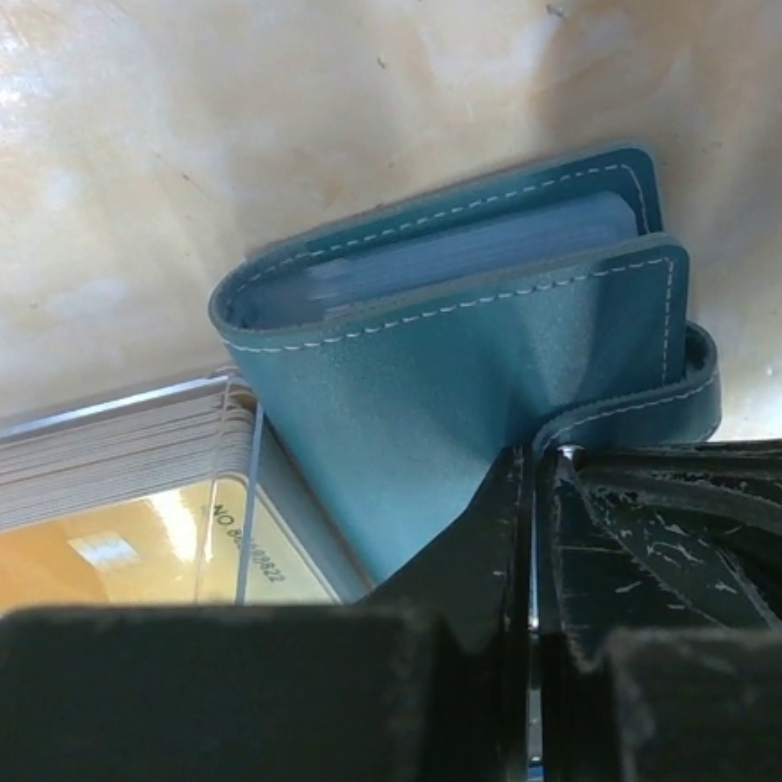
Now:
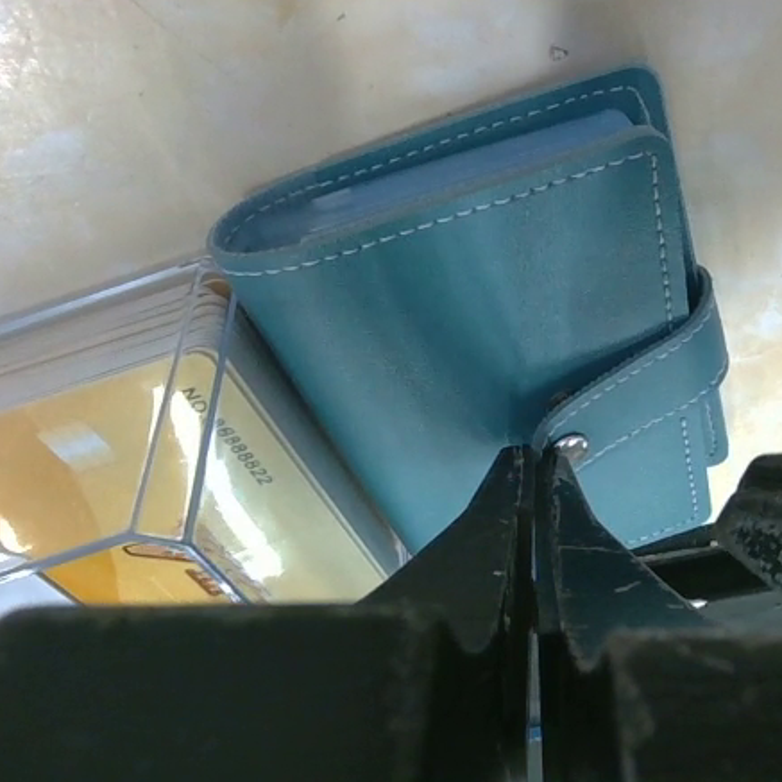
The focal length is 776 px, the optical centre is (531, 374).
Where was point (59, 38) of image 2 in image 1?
[124, 203]
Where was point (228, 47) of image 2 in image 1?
[277, 218]
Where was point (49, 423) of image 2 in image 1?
[80, 532]
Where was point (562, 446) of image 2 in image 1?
moved
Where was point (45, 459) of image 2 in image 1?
[70, 563]
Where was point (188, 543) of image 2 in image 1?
hidden
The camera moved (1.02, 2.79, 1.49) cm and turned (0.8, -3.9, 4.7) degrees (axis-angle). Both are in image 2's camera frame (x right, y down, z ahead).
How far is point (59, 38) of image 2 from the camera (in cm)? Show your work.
Match in image 1: (124, 203)
Lens distortion: small
Without the rotation = (124, 203) rotated by (-0.8, 3.9, -4.7) degrees = (178, 250)
Shift in y = 250 - 38 = 212 px
Pixels from centre = 250 - 374 = -124 px
Depth = (focal length × move down - pixels from centre × move ahead) / shift = (776 × 2.79 - (-124) × 1.49) / 212 = (2165.04 - (-184.76)) / 212 = 2349.8 / 212 = 11.1 cm
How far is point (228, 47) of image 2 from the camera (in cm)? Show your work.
Match in image 1: (277, 218)
Lens distortion: small
Without the rotation = (277, 218) rotated by (-0.8, 3.9, -4.7) degrees = (324, 251)
Shift in y = 251 - 47 = 204 px
Pixels from centre = 251 - 374 = -123 px
Depth = (focal length × move down - pixels from centre × move ahead) / shift = (776 × 2.79 - (-123) × 1.49) / 204 = (2165.04 - (-183.27)) / 204 = 2348.31 / 204 = 11.5 cm
